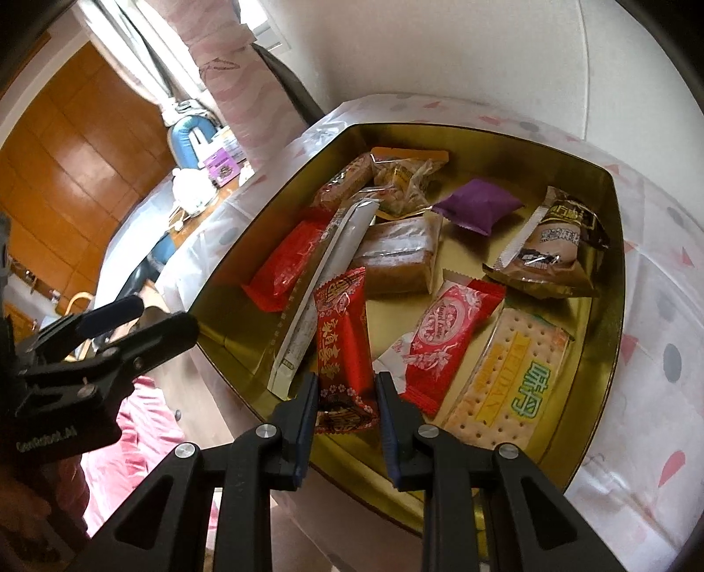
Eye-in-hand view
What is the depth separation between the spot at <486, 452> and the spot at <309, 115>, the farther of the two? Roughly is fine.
Relative to the camera, the spot at <309, 115> is deeper than the spot at <486, 452> by 44 centimetres.
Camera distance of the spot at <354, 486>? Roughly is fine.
The z-distance from the camera to the spot at <354, 486> is 11 centimetres.
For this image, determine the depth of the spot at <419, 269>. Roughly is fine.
The distance between the lens and the spot at <419, 269> is 18 centimetres.
